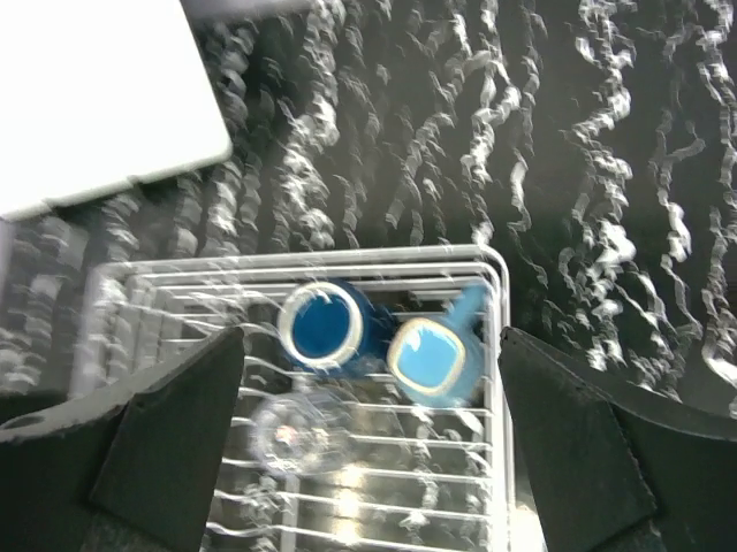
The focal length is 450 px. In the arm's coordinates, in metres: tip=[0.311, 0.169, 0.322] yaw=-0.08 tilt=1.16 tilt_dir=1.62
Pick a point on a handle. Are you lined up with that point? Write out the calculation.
Handle: at (462, 313)
Where the gripper would land, going straight down: (448, 375)
Gap right in the picture ≈ 0.011 m
Gap up in the picture ≈ 0.049 m
Picture right, in the arm's axes = (cos(yaw), sin(yaw)) = (cos(-0.08), sin(-0.08)) = (0.997, -0.080)
Picture up, in the arm's axes = (-sin(yaw), cos(yaw)) = (0.080, 0.997)
Move = gap right · picture right + gap up · picture up = 0.011 · (0.997, -0.080) + 0.049 · (0.080, 0.997) = (0.015, 0.048) m
Target = tip + move = (0.311, 0.169) + (0.015, 0.048) = (0.326, 0.217) m
Distance to move = √(0.015² + 0.048²) = 0.050 m
Lined up (within 0.02 m)? 0.050 ≥ 0.02, so no
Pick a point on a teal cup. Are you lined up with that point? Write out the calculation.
Teal cup: at (435, 357)
Where the gripper would land, going straight down: (448, 375)
Gap right in the picture ≈ -0.008 m
Gap up in the picture ≈ 0.013 m
Picture right, in the arm's axes = (cos(yaw), sin(yaw)) = (cos(-0.08), sin(-0.08)) = (0.997, -0.080)
Picture up, in the arm's axes = (-sin(yaw), cos(yaw)) = (0.080, 0.997)
Move = gap right · picture right + gap up · picture up = -0.008 · (0.997, -0.080) + 0.013 · (0.080, 0.997) = (-0.007, 0.014) m
Target = tip + move = (0.311, 0.169) + (-0.007, 0.014) = (0.304, 0.183) m
Distance to move = √((-0.007)² + 0.014²) = 0.016 m
Lined up (within 0.02 m)? 0.016 < 0.02, so yes
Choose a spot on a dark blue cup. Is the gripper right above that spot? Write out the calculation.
Dark blue cup: at (336, 334)
Where the gripper would land, going straight down: (448, 375)
Gap right in the picture ≈ -0.092 m
Gap up in the picture ≈ 0.038 m
Picture right, in the arm's axes = (cos(yaw), sin(yaw)) = (cos(-0.08), sin(-0.08)) = (0.997, -0.080)
Picture up, in the arm's axes = (-sin(yaw), cos(yaw)) = (0.080, 0.997)
Move = gap right · picture right + gap up · picture up = -0.092 · (0.997, -0.080) + 0.038 · (0.080, 0.997) = (-0.089, 0.045) m
Target = tip + move = (0.311, 0.169) + (-0.089, 0.045) = (0.222, 0.214) m
Distance to move = √((-0.089)² + 0.045²) = 0.100 m
Lined up (within 0.02 m)? 0.100 ≥ 0.02, so no
